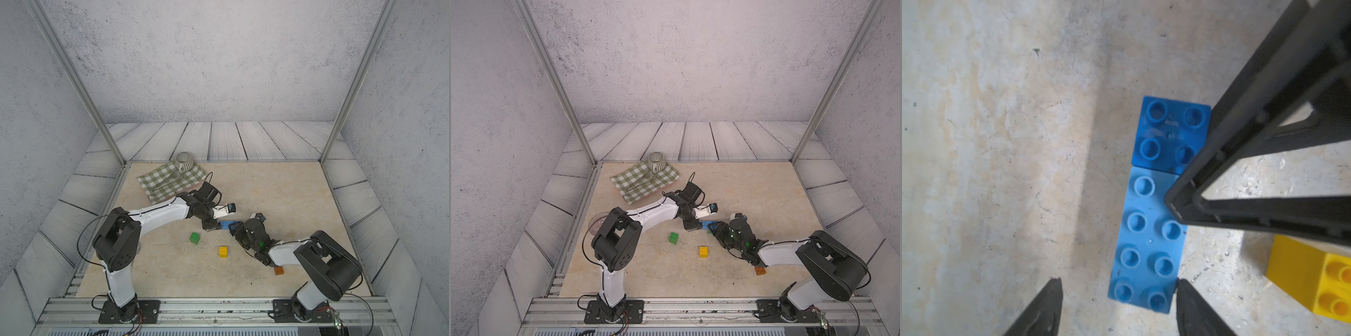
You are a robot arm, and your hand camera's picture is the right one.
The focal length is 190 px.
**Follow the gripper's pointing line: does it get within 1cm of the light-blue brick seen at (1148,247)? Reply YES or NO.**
NO

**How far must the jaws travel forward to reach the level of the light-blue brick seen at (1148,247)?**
0.5cm

